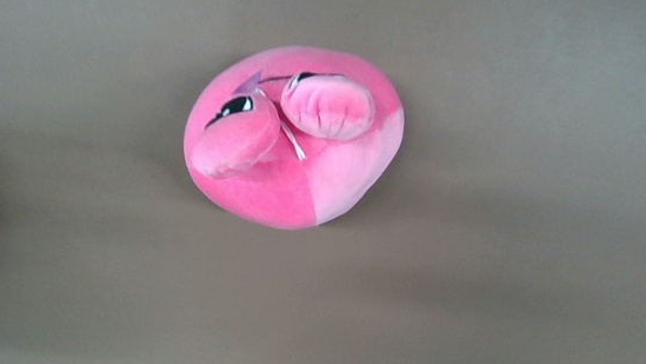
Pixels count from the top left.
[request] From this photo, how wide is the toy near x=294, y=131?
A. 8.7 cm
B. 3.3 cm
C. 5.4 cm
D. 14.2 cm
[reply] D
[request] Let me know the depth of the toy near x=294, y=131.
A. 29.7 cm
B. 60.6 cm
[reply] A
